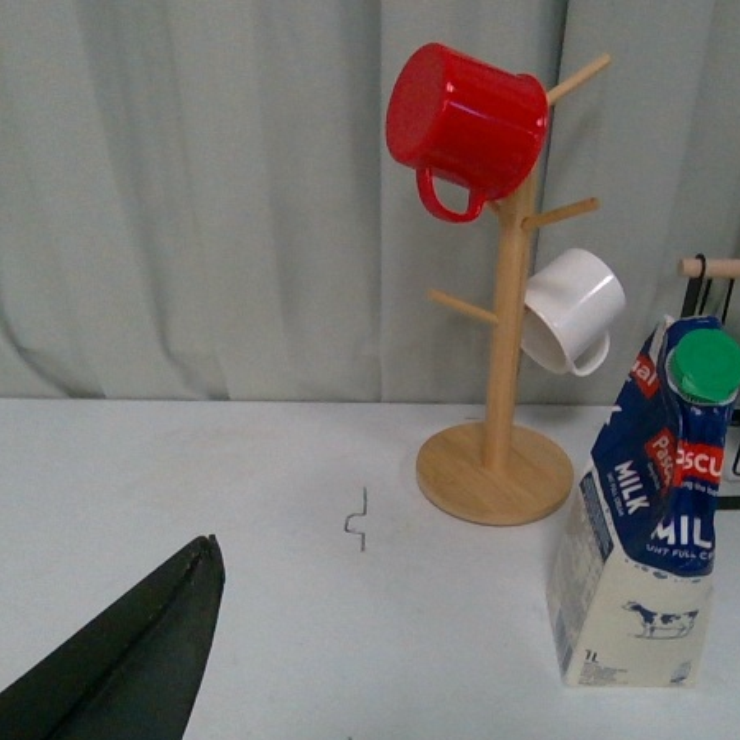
- L/R offset from the jaws to the wooden mug tree @ (499,379): Right 5cm
- forward reach from the jaw tips to the wooden mug tree @ (499,379): 34cm
